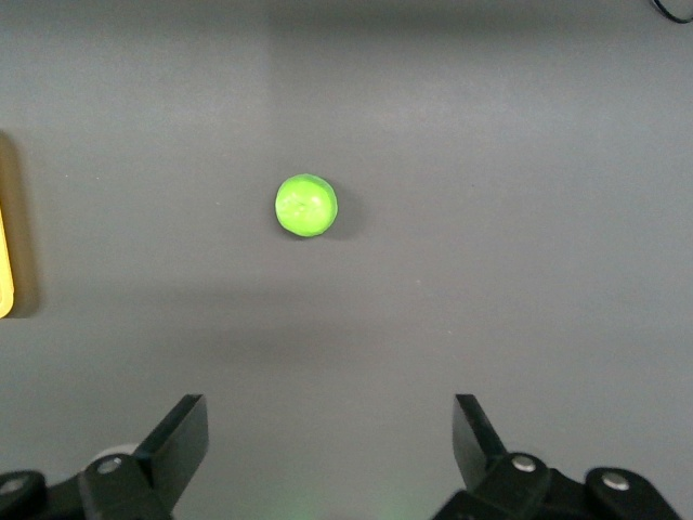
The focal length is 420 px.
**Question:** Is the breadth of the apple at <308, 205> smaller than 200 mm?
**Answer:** Yes

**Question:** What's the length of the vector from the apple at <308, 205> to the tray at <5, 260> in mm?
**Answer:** 433 mm

